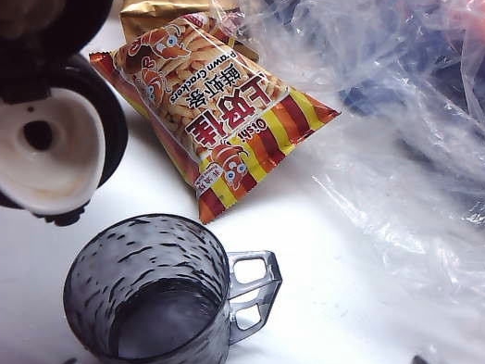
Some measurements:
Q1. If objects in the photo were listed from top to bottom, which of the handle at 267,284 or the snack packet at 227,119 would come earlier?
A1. The snack packet

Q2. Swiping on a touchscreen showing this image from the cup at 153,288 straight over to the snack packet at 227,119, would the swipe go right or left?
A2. Right

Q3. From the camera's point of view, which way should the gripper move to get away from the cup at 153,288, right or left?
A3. Right

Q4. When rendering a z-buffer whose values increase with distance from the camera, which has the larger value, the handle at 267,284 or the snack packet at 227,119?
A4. The snack packet

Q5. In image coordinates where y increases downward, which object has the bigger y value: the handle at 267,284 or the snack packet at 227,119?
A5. The handle

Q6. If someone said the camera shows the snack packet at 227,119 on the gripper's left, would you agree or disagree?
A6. Agree

